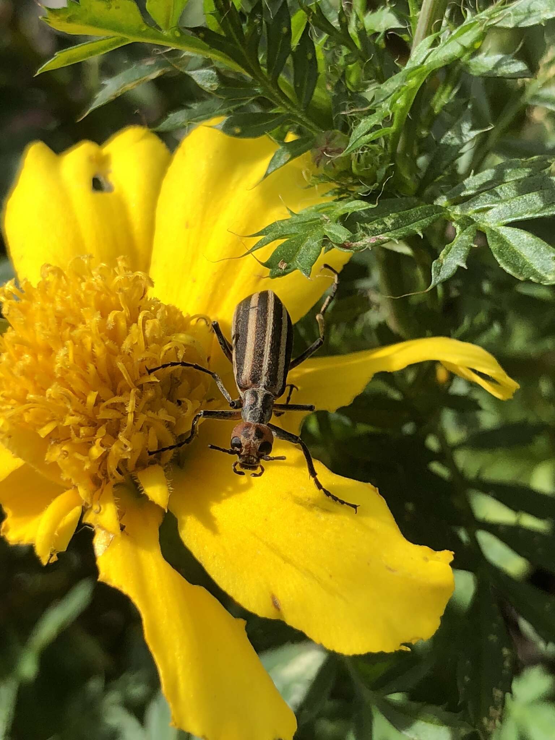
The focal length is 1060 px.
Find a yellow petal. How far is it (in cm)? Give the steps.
Pixel: (309, 550)
Endpoints: (174, 475), (438, 622)
Size in the image = √((438 - 174)² + (622 - 475)²) = 302 px
Actual size ≈ 2.3 cm
Distance from the camera = focal length · actual size / size in the image = 1060 · 2.3 / 302 = 8.1 cm
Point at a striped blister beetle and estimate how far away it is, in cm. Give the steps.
Pixel: (258, 382)
Endpoints: (252, 473), (269, 291)
Size in the image = √((269 - 252)² + (473 - 291)²) = 183 px
Actual size ≈ 1.6 cm
Distance from the camera = focal length · actual size / size in the image = 1060 · 1.6 / 183 = 9.3 cm
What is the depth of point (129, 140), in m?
0.11
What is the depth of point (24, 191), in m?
0.10
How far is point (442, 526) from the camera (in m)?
0.10
